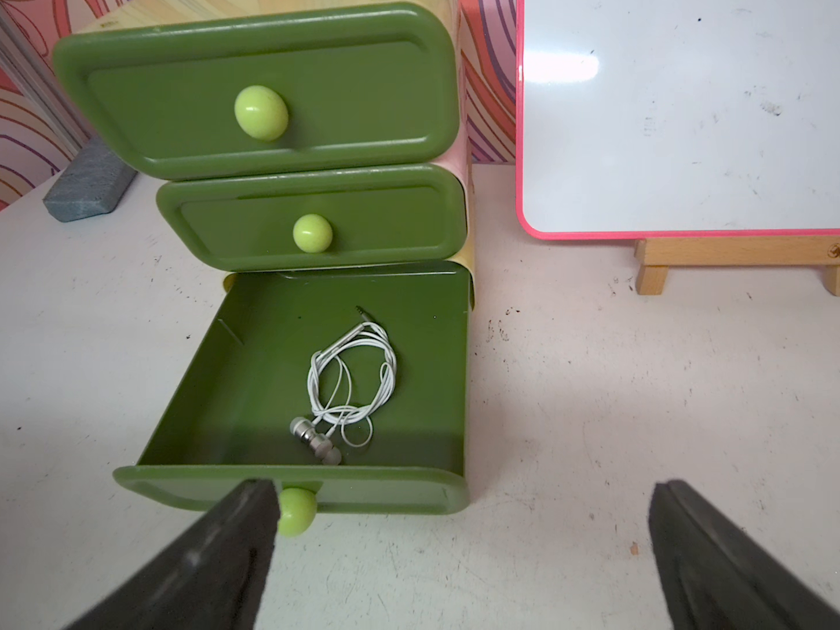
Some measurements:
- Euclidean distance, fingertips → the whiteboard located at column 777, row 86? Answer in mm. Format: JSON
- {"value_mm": 345}
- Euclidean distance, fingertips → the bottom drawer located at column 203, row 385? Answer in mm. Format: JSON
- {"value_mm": 277}
